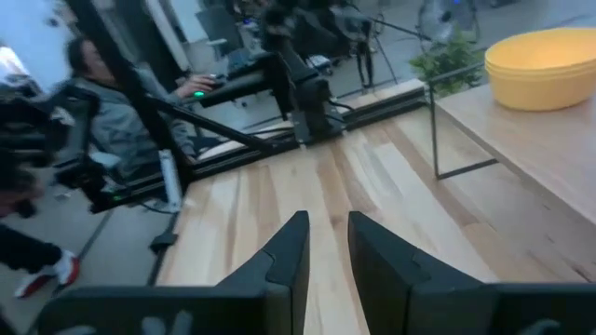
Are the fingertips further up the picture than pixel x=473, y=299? Yes.
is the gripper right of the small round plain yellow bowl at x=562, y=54 No
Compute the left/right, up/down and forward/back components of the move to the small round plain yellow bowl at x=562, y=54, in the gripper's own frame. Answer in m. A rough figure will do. It's 0.32m to the right, 0.06m up and 0.31m forward.
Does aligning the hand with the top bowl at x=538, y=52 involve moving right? Yes
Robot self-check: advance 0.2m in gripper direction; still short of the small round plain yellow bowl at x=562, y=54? Yes
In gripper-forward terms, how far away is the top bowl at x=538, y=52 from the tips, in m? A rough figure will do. The top bowl at x=538, y=52: 0.32m.
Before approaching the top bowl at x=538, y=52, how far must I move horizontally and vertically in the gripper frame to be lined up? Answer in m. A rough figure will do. To line the gripper up with the top bowl at x=538, y=52 in its own frame, it should move 0.30m to the right and 0.06m up.
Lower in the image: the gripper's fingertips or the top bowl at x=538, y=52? The gripper's fingertips are lower in the image.
